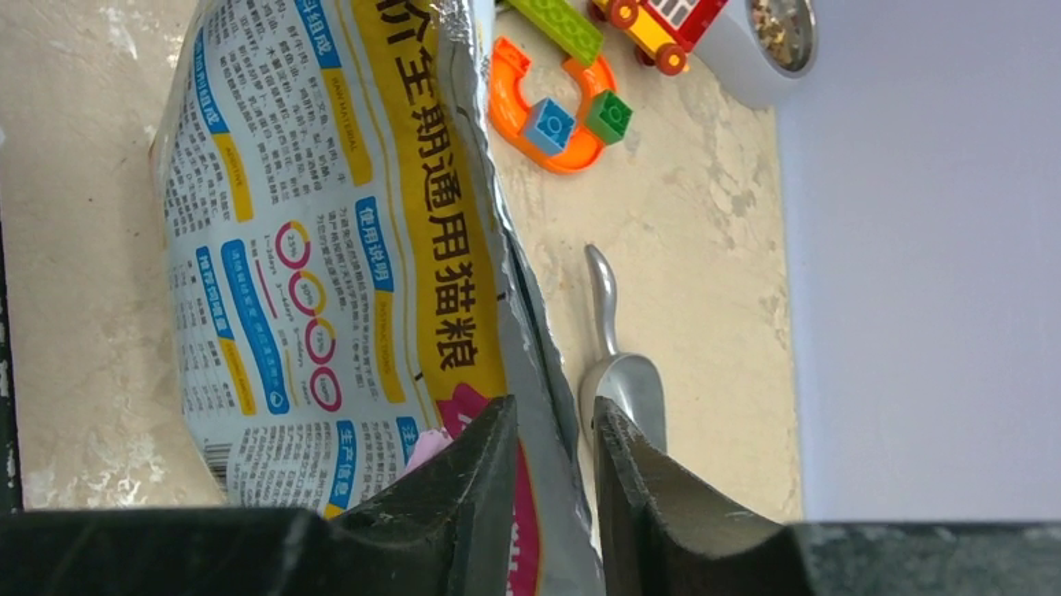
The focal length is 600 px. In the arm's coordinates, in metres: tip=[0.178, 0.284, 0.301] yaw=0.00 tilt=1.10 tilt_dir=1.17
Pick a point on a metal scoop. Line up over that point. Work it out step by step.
Metal scoop: pixel (623, 377)
Where the gripper would land: (418, 437)
Error right in the picture ≈ 0.266 m
Error up in the picture ≈ 0.046 m
Picture right, in the arm's axes = (cos(yaw), sin(yaw)) = (cos(0.00), sin(0.00)) = (1.000, 0.000)
Picture up, in the arm's axes = (-sin(yaw), cos(yaw)) = (0.000, 1.000)
Move = error right × picture right + error up × picture up = 0.266 × (1.000, 0.000) + 0.046 × (0.000, 1.000) = (0.266, 0.046) m
New position = tip + move = (0.178, 0.284) + (0.266, 0.046) = (0.444, 0.330) m
Distance to move = √(0.266² + 0.046²) = 0.270 m
Already lined up (within 0.02 m)? 0.270 ≥ 0.02, so no
